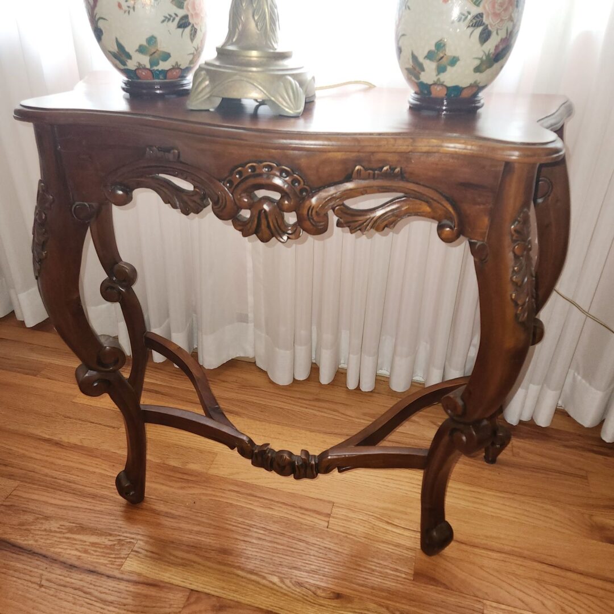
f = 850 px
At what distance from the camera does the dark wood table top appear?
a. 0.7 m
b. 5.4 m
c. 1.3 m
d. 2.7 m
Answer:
c
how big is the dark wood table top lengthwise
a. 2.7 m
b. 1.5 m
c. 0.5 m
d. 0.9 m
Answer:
d
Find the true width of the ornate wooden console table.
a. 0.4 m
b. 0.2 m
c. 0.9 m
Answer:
c
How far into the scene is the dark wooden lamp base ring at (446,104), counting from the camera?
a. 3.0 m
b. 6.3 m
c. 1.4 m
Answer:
c
